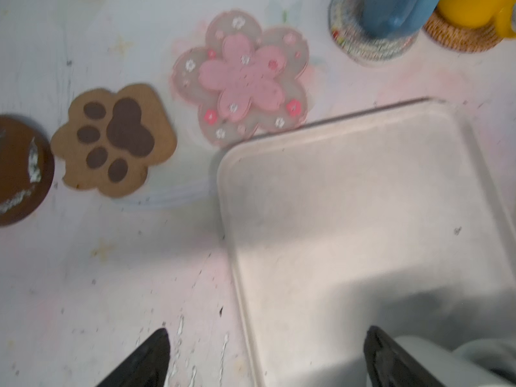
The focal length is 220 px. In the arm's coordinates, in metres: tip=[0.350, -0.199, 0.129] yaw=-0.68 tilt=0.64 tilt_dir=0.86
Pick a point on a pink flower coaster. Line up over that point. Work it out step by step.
Pink flower coaster: at (236, 77)
Spot straight below the gripper: (261, 290)
Gap right in the image ≈ -0.028 m
Gap up in the image ≈ 0.210 m
Image right, in the arm's axes = (cos(yaw), sin(yaw)) = (cos(-0.68), sin(-0.68)) = (0.778, -0.629)
Image up, in the arm's axes = (-sin(yaw), cos(yaw)) = (0.629, 0.778)
Move = gap right × image right + gap up × image up = -0.028 × (0.778, -0.629) + 0.210 × (0.629, 0.778) = (0.110, 0.181) m
Goal = tip + move = (0.350, -0.199) + (0.110, 0.181) = (0.460, -0.018) m
Distance to move = √(0.110² + 0.181²) = 0.212 m
Already lined up (within 0.02 m)? 0.212 ≥ 0.02, so no
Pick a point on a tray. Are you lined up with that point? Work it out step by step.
Tray: at (369, 231)
Spot straight below the gripper: (261, 290)
Gap right in the image ≈ 0.108 m
Gap up in the image ≈ 0.051 m
Image right, in the arm's axes = (cos(yaw), sin(yaw)) = (cos(-0.68), sin(-0.68)) = (0.778, -0.629)
Image up, in the arm's axes = (-sin(yaw), cos(yaw)) = (0.629, 0.778)
Move = gap right × image right + gap up × image up = 0.108 × (0.778, -0.629) + 0.051 × (0.629, 0.778) = (0.116, -0.028) m
Goal = tip + move = (0.350, -0.199) + (0.116, -0.028) = (0.466, -0.227) m
Distance to move = √(0.116² + (-0.028)²) = 0.119 m
Lined up (within 0.02 m)? 0.119 ≥ 0.02, so no
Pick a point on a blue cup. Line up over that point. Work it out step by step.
Blue cup: at (393, 19)
Spot straight below the gripper: (261, 290)
Gap right in the image ≈ 0.129 m
Gap up in the image ≈ 0.244 m
Image right, in the arm's axes = (cos(yaw), sin(yaw)) = (cos(-0.68), sin(-0.68)) = (0.778, -0.629)
Image up, in the arm's axes = (-sin(yaw), cos(yaw)) = (0.629, 0.778)
Move = gap right × image right + gap up × image up = 0.129 × (0.778, -0.629) + 0.244 × (0.629, 0.778) = (0.254, 0.109) m
Goal = tip + move = (0.350, -0.199) + (0.254, 0.109) = (0.604, -0.090) m
Distance to move = √(0.254² + 0.109²) = 0.276 m
Already lined up (within 0.02 m)? 0.276 ≥ 0.02, so no
